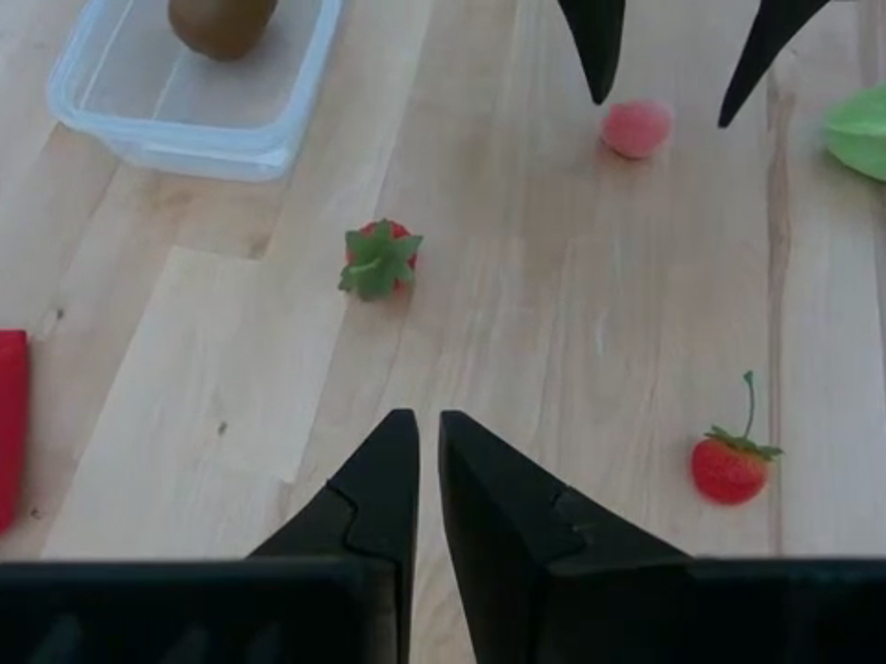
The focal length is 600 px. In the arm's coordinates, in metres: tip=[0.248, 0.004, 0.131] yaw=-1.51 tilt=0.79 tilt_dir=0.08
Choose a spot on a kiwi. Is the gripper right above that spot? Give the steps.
Kiwi: at (218, 26)
Going straight down, the gripper lands at: (410, 536)
Offset right in the image ≈ -0.096 m
Offset up in the image ≈ 0.251 m
Image right, in the arm's axes = (cos(yaw), sin(yaw)) = (cos(-1.51), sin(-1.51)) = (0.061, -0.998)
Image up, in the arm's axes = (-sin(yaw), cos(yaw)) = (0.998, 0.061)
Move = offset right × image right + offset up × image up = -0.096 × (0.061, -0.998) + 0.251 × (0.998, 0.061) = (0.245, 0.111) m
Goal = tip + move = (0.248, 0.004) + (0.245, 0.111) = (0.493, 0.115) m
Length of the move = √(0.245² + 0.111²) = 0.269 m
Lined up (within 0.02 m)? 0.269 ≥ 0.02, so no
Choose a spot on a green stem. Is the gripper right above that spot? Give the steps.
Green stem: at (748, 377)
Going straight down, the gripper lands at: (410, 536)
Offset right in the image ≈ 0.146 m
Offset up in the image ≈ 0.064 m
Image right, in the arm's axes = (cos(yaw), sin(yaw)) = (cos(-1.51), sin(-1.51)) = (0.061, -0.998)
Image up, in the arm's axes = (-sin(yaw), cos(yaw)) = (0.998, 0.061)
Move = offset right × image right + offset up × image up = 0.146 × (0.061, -0.998) + 0.064 × (0.998, 0.061) = (0.073, -0.142) m
Goal = tip + move = (0.248, 0.004) + (0.073, -0.142) = (0.321, -0.138) m
Length of the move = √(0.073² + (-0.142)²) = 0.160 m
Lined up (within 0.02 m)? 0.160 ≥ 0.02, so no
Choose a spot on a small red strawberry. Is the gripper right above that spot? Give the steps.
Small red strawberry: at (731, 462)
Going straight down, the gripper lands at: (410, 536)
Offset right in the image ≈ 0.122 m
Offset up in the image ≈ 0.025 m
Image right, in the arm's axes = (cos(yaw), sin(yaw)) = (cos(-1.51), sin(-1.51)) = (0.061, -0.998)
Image up, in the arm's axes = (-sin(yaw), cos(yaw)) = (0.998, 0.061)
Move = offset right × image right + offset up × image up = 0.122 × (0.061, -0.998) + 0.025 × (0.998, 0.061) = (0.032, -0.120) m
Goal = tip + move = (0.248, 0.004) + (0.032, -0.120) = (0.280, -0.116) m
Length of the move = √(0.032² + (-0.120)²) = 0.124 m
Lined up (within 0.02 m)? 0.124 ≥ 0.02, so no
